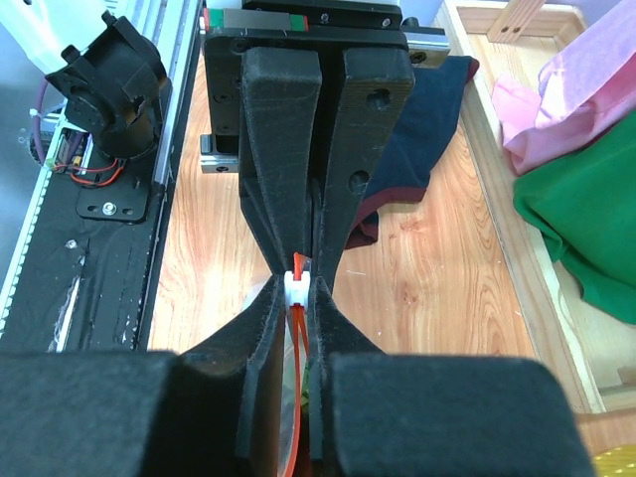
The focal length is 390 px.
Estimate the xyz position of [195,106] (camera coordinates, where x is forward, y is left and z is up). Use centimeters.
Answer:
(48.8, 15.2, 16.3)

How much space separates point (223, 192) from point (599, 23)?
375 millimetres

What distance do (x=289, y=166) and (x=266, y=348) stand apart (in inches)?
2.67

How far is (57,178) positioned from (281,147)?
0.404 m

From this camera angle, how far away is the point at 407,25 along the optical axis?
0.129 metres

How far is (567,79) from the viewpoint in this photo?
287 mm

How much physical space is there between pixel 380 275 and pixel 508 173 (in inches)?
7.85

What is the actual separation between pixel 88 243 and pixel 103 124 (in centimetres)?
13.0

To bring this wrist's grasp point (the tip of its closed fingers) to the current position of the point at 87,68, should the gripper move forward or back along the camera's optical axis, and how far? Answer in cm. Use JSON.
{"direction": "forward", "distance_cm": 15.6}

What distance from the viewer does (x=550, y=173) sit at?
36.5 centimetres

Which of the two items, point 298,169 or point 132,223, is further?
point 132,223

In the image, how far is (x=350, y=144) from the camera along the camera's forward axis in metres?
0.128

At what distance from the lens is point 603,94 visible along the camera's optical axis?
11.00 inches

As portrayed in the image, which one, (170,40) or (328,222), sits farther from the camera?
(170,40)

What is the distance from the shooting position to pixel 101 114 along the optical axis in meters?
0.331

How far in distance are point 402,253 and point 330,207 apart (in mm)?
331

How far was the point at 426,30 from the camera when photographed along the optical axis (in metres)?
0.130

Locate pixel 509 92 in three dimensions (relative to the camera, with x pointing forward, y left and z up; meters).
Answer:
(0.572, -0.290, 0.213)

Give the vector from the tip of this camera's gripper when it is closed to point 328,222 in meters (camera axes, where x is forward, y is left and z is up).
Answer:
(-0.002, -0.011, 0.025)

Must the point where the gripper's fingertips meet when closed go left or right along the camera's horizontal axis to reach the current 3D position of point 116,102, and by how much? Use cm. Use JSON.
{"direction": "left", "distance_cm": 16.2}

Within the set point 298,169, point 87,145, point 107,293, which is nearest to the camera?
point 298,169

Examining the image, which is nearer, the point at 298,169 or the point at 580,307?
the point at 298,169

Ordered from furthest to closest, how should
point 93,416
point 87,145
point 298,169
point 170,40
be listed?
point 170,40
point 87,145
point 298,169
point 93,416

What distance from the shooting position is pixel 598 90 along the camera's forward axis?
0.913 feet

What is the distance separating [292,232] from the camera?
0.146m

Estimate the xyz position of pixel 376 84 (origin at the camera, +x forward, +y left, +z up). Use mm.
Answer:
(111, -18, 44)

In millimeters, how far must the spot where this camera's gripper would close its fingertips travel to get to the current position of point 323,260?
15
